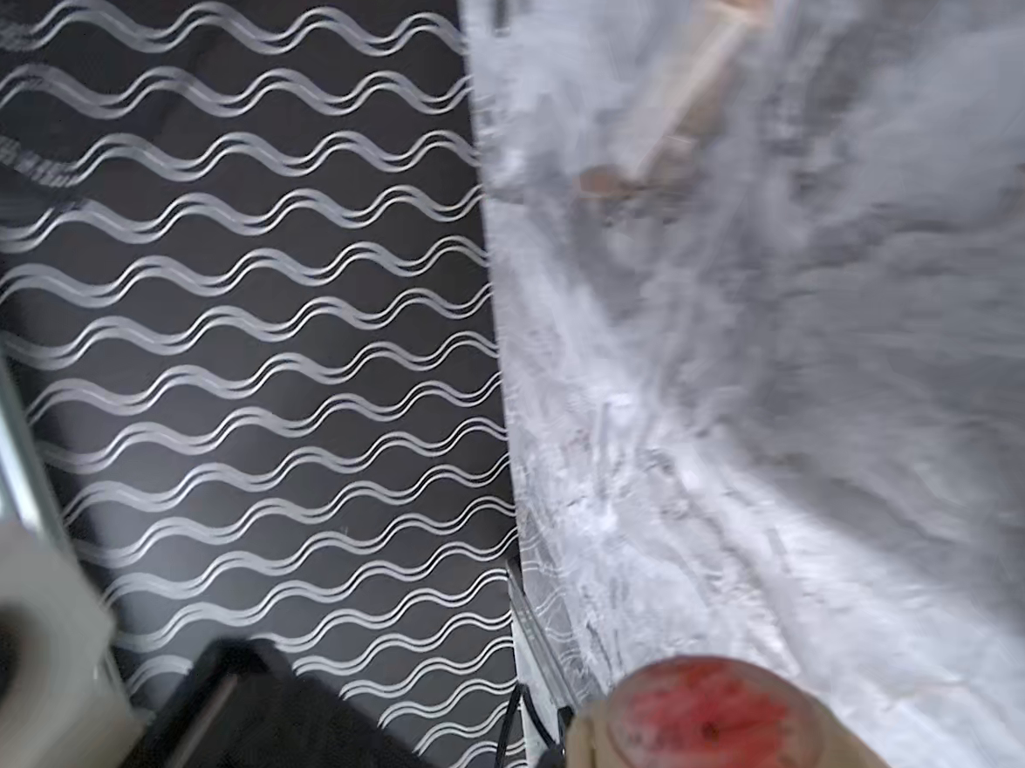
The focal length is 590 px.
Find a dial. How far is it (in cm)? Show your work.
Pixel: (714, 730)
Edge pixels: (608, 730), (821, 730)
Span in the image = 821 - 608 = 213 px
Physical span ≈ 2.8 cm
Distance = focal length · physical span / span in the image = 590 · 2.8 / 213 = 7.8 cm
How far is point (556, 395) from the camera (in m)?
0.372
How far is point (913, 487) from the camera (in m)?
0.127
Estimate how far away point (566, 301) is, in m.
0.324
